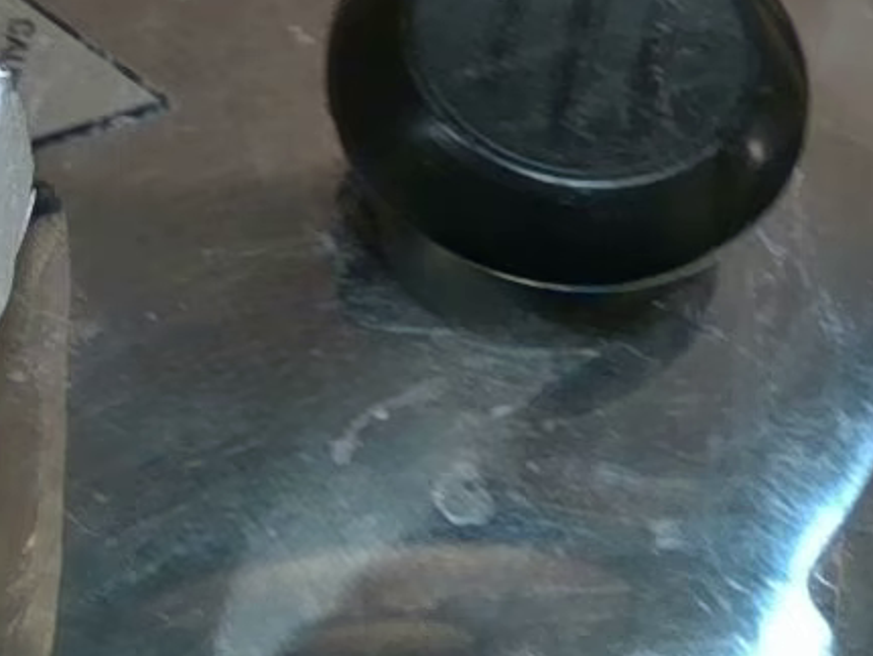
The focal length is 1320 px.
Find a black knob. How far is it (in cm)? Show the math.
Pixel: (563, 66)
Opposite edges: (332, 33), (800, 137)
Size in pixels = √((800 − 332)² + (137 − 33)²) = 479 px
Actual size ≈ 4.3 cm
Depth = focal length × actual size ÷ size in pixels = 1320 × 4.3 ÷ 479 = 11.8 cm
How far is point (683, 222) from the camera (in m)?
0.11
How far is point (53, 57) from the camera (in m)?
0.14
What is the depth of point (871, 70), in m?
0.15
